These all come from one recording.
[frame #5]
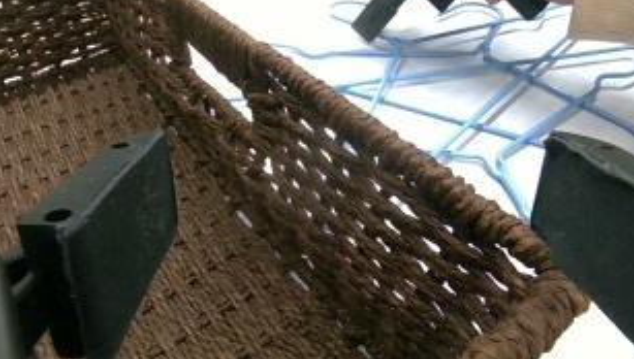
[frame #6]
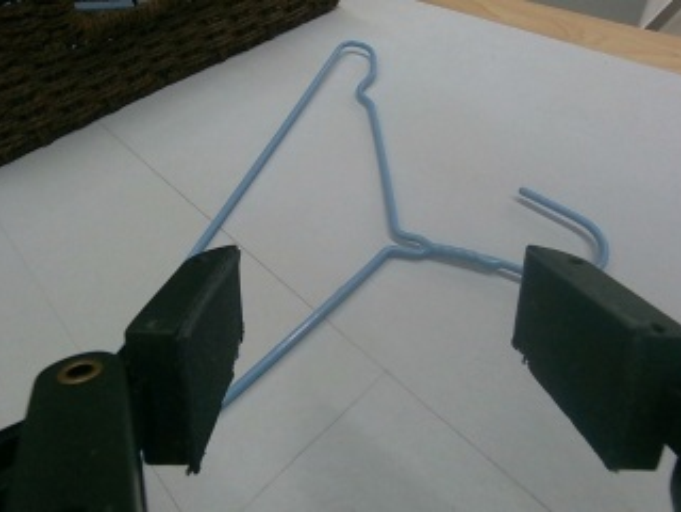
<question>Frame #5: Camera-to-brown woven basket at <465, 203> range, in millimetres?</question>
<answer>120</answer>
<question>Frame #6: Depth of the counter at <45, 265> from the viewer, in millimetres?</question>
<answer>253</answer>
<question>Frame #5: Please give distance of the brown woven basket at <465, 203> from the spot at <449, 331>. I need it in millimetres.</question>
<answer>51</answer>
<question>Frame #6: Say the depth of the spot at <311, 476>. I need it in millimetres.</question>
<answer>169</answer>
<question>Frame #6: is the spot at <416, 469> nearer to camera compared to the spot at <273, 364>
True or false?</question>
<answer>True</answer>
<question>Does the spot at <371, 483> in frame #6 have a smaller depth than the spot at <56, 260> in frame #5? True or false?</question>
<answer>False</answer>
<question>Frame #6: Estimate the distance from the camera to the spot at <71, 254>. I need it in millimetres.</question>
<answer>257</answer>
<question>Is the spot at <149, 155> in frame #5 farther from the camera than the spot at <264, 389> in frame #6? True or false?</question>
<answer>False</answer>
